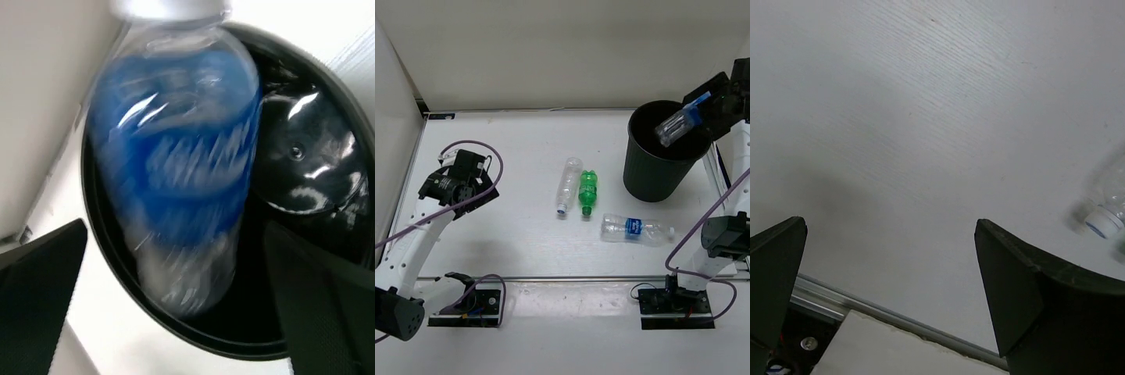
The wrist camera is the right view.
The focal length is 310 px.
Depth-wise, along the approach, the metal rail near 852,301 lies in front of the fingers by 4 centimetres.
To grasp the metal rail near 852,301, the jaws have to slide left.
